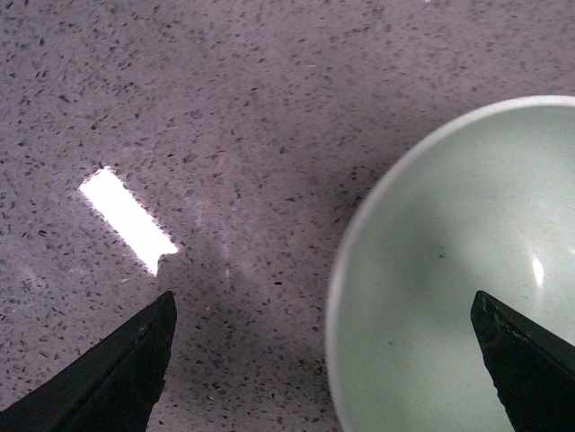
the point at (520, 220) depth from viewpoint = 140 mm.
the point at (20, 161) depth (from camera) = 133 mm.
distance from camera to the point at (286, 94) = 145 mm.
depth to the point at (180, 99) = 140 mm.
dist the point at (286, 94) to the point at (180, 99) = 42 mm.
the point at (255, 132) range from camera = 143 mm.
